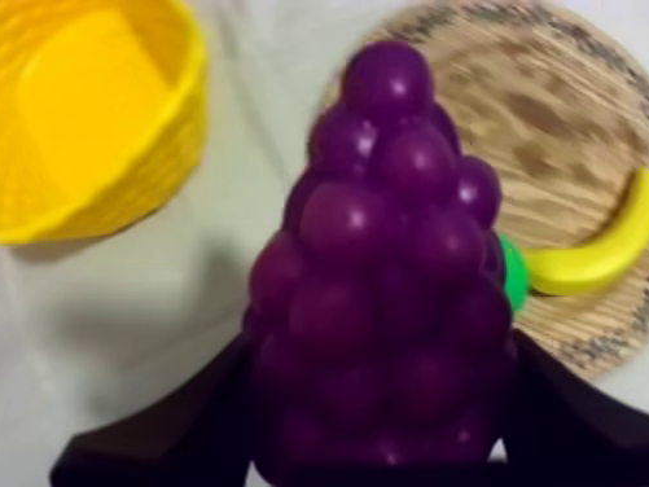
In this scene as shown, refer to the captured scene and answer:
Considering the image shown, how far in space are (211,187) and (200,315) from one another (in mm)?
95

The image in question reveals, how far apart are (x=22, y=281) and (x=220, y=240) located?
180 millimetres

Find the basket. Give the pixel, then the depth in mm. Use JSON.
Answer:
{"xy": [60, 115], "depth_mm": 376}

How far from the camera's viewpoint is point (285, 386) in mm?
108

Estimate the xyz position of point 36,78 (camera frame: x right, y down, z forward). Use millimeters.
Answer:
(-262, -147, 380)

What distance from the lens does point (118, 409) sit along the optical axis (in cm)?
34.6

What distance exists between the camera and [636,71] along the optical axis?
0.361 meters

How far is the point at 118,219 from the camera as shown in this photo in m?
0.320

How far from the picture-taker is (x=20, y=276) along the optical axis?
0.362 meters

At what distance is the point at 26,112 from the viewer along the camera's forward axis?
0.375m

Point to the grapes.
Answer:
(378,272)

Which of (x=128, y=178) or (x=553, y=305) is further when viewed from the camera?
(x=553, y=305)

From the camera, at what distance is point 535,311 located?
0.346m

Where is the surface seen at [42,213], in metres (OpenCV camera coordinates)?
(-0.216, -0.023, 0.338)

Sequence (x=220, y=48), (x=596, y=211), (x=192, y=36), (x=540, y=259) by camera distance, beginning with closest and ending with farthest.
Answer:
(x=192, y=36), (x=540, y=259), (x=596, y=211), (x=220, y=48)

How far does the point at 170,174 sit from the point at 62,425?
22.1cm

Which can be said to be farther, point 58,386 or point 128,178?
point 58,386

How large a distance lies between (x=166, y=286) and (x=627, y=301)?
35.5 centimetres

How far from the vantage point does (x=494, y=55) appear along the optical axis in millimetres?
374

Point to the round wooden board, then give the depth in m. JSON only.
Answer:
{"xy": [578, 115], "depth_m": 0.369}
